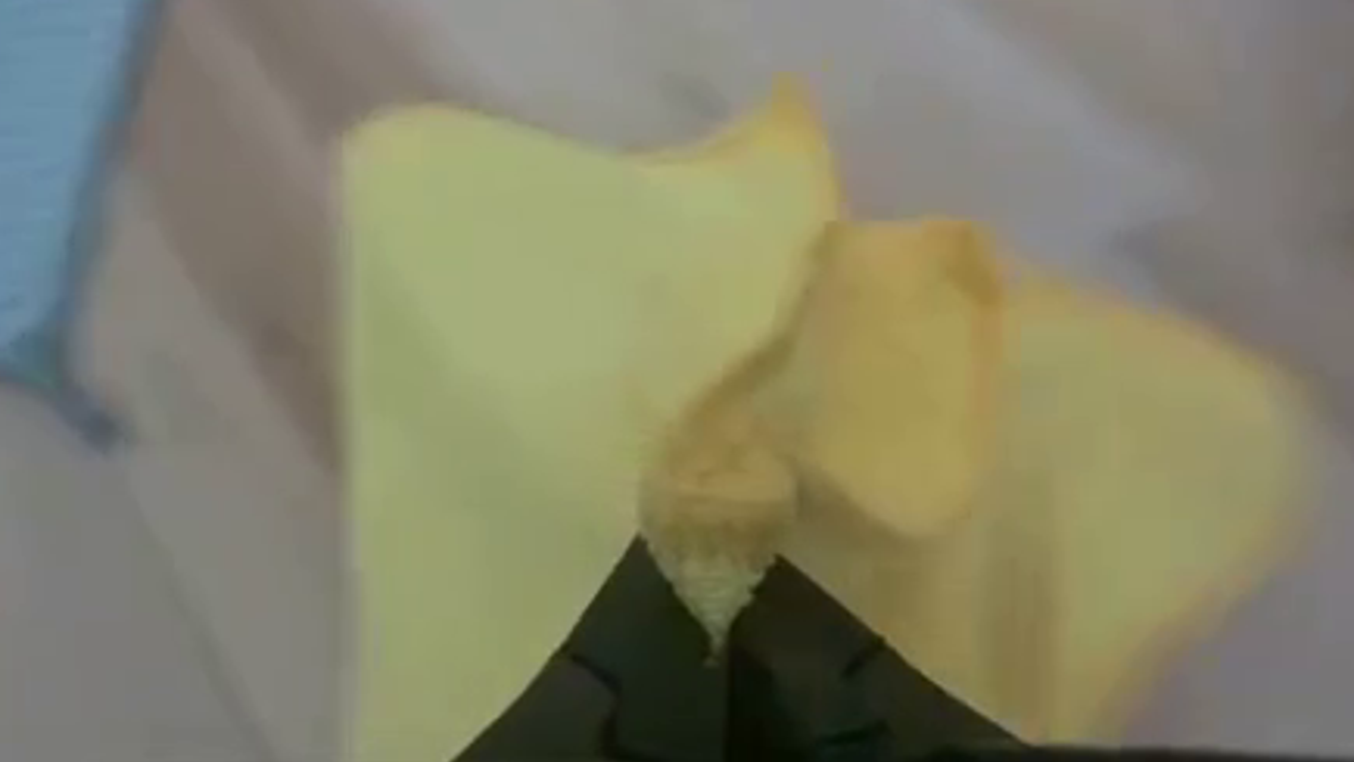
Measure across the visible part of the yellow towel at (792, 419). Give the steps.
True span ≈ 17.7 cm
Edges: (349, 437), (1291, 399)
Span in pixels = sqrt((1291 - 349)^2 + (437 - 399)^2) = 943 px
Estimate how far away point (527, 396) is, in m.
0.190
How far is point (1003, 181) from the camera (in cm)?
20.2
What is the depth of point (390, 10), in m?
0.256
